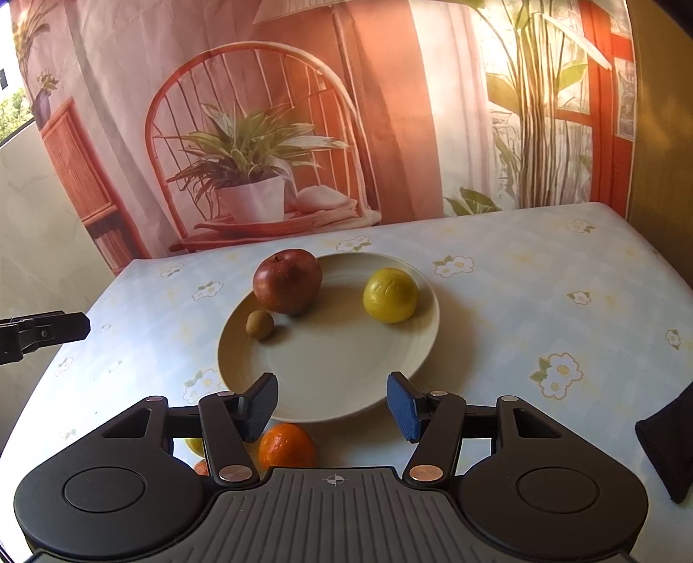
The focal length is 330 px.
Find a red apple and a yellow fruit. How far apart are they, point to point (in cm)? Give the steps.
Red apple: pixel (288, 280), depth ≈ 29.1 cm
Yellow fruit: pixel (391, 295), depth ≈ 26.0 cm
Offset in the image plane ≈ 8.8 cm
Depth offset = 29.1 - 26.0 = 3.1 cm
Total distance = √(offset in the image plane² + depth offset²) = √(8.8² + 3.1²) = 9.3 cm
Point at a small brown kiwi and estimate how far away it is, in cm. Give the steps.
Position in the image: (260, 324)
Edges: (256, 340), (264, 310)
Size in the image = √((264 - 256)² + (340 - 310)²) = 31 px
Actual size ≈ 2.9 cm
Depth = focal length · actual size / size in the image = 330 · 2.9 / 31 = 30.9 cm
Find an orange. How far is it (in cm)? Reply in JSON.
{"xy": [286, 446], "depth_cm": 18.8}
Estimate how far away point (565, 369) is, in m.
0.202
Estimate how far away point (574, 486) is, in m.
0.043
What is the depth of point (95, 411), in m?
0.291
